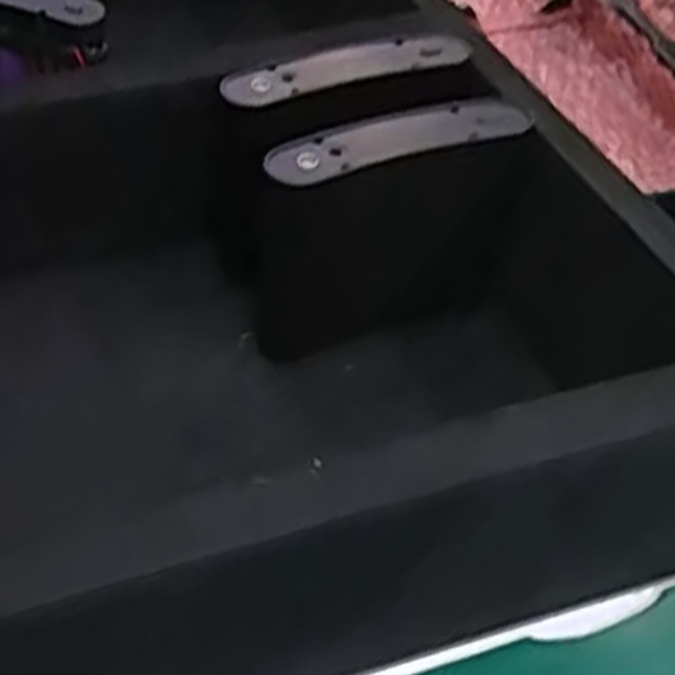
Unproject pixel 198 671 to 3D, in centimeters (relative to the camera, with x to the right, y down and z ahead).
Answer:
(-4.9, 11.9, 34.5)

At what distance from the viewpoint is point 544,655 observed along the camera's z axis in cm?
40.5

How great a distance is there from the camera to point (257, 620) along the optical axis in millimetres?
336

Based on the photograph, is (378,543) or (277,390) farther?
(277,390)

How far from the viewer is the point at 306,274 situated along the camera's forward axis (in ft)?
1.627

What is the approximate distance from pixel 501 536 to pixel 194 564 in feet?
0.394

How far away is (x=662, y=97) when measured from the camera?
0.679 metres

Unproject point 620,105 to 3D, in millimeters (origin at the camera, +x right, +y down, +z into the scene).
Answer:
(180, -147, 692)

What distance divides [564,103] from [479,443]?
412 millimetres

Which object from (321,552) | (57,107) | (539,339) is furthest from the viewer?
(539,339)

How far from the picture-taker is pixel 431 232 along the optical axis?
50.2 centimetres

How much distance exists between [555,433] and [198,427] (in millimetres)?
179

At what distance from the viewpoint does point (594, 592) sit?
42.1 centimetres

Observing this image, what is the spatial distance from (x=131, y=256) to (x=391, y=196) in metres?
0.133

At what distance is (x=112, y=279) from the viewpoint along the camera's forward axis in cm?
50.8

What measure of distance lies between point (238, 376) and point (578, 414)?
175 mm

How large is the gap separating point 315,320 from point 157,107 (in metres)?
0.126

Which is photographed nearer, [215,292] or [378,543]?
[378,543]

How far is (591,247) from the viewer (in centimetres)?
49.4

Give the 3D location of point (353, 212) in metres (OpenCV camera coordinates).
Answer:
(0.007, -0.059, 0.492)

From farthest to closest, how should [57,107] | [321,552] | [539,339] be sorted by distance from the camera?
1. [539,339]
2. [57,107]
3. [321,552]

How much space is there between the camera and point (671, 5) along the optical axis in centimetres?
78.0
